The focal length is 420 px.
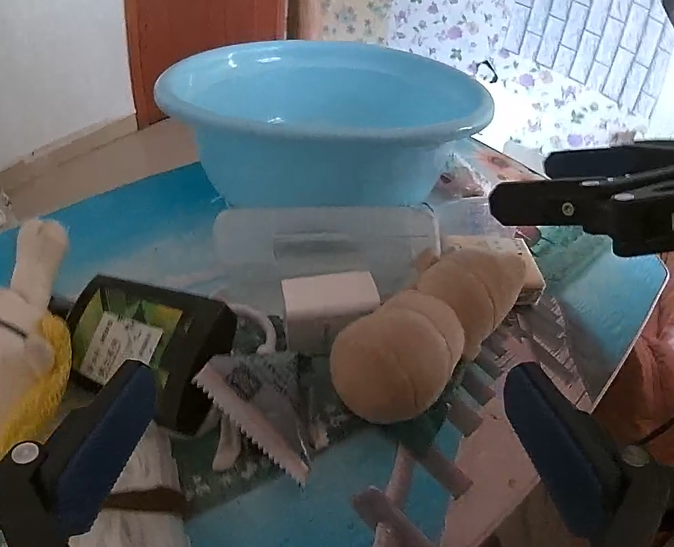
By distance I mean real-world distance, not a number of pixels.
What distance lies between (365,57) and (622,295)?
31.8 cm

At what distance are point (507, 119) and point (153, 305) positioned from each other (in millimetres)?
1610

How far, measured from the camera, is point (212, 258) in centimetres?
26.0

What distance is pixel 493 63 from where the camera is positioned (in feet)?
4.732

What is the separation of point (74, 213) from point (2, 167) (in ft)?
4.497

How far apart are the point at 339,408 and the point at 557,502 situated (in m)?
0.127

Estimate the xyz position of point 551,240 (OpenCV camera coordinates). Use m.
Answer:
(0.173, -0.024, 0.304)

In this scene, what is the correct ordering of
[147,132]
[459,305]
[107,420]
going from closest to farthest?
[107,420] < [459,305] < [147,132]

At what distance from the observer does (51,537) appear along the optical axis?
4.4 cm

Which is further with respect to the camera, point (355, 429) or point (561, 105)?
point (561, 105)

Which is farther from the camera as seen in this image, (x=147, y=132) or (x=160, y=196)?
(x=147, y=132)

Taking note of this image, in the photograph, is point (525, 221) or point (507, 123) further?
point (507, 123)

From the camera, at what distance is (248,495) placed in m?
0.153

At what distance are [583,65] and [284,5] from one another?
1449 mm

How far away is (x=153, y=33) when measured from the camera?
4.449 ft

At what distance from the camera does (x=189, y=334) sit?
0.528ft

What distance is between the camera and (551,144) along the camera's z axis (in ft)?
4.820

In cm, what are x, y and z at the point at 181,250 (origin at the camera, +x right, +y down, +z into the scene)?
(-10.3, -1.4, 26.4)

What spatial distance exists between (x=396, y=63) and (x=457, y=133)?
19.4 centimetres

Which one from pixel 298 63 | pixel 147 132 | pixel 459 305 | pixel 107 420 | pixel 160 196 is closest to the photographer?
pixel 107 420

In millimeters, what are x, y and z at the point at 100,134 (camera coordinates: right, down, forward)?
(-956, -549, 1415)

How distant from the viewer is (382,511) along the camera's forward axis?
0.500ft

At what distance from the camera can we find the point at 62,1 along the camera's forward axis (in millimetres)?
979
